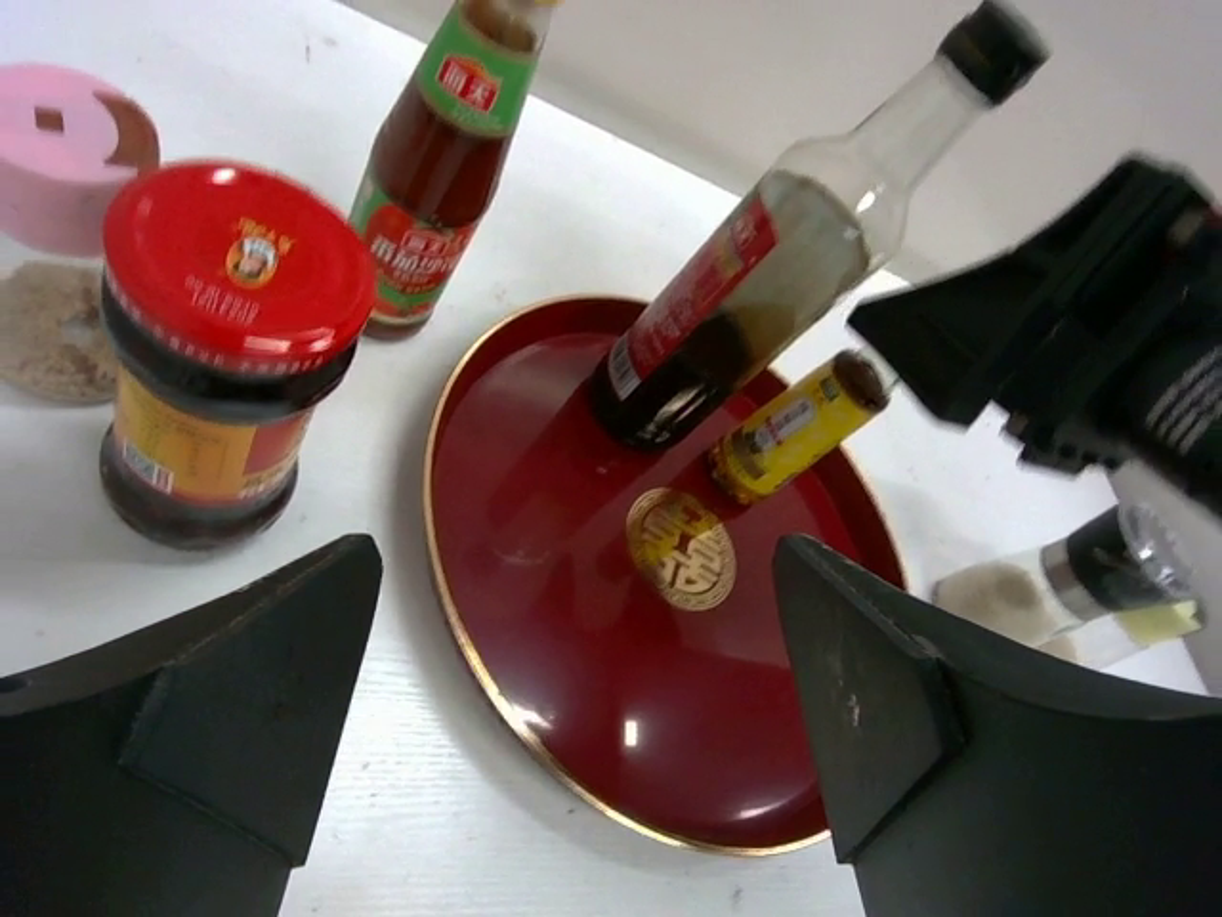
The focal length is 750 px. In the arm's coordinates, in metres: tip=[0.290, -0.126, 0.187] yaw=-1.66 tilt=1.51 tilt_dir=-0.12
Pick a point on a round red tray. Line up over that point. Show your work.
Round red tray: at (604, 581)
Going straight down, the gripper lands at: (341, 750)
Offset right in the image ≈ 0.108 m
Offset up in the image ≈ 0.094 m
Image right, in the arm's axes = (cos(yaw), sin(yaw)) = (cos(-1.66), sin(-1.66)) = (-0.089, -0.996)
Image up, in the arm's axes = (-sin(yaw), cos(yaw)) = (0.996, -0.089)
Move = offset right · image right + offset up · image up = 0.108 · (-0.089, -0.996) + 0.094 · (0.996, -0.089) = (0.084, -0.116) m
New position = tip + move = (0.290, -0.126) + (0.084, -0.116) = (0.374, -0.242) m
Length of the move = √(0.084² + (-0.116)²) = 0.143 m
Lined up before the move (within 0.02 m)? 0.143 ≥ 0.02, so no
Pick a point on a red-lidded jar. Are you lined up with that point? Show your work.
Red-lidded jar: at (239, 281)
Going straight down, the gripper lands at: (341, 750)
Offset right in the image ≈ -0.077 m
Offset up in the image ≈ 0.074 m
Image right, in the arm's axes = (cos(yaw), sin(yaw)) = (cos(-1.66), sin(-1.66)) = (-0.089, -0.996)
Image up, in the arm's axes = (-sin(yaw), cos(yaw)) = (0.996, -0.089)
Move = offset right · image right + offset up · image up = -0.077 · (-0.089, -0.996) + 0.074 · (0.996, -0.089) = (0.081, 0.070) m
New position = tip + move = (0.290, -0.126) + (0.081, 0.070) = (0.371, -0.056) m
Length of the move = √(0.081² + 0.070²) = 0.107 m
Lined up (within 0.02 m)? 0.107 ≥ 0.02, so no
